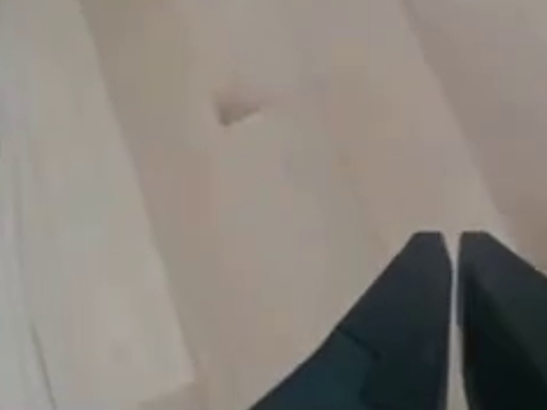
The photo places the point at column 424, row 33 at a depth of 31.2 cm.
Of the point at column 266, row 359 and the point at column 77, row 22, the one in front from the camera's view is the point at column 266, row 359.
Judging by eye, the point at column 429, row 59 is 30.9 cm from the camera.
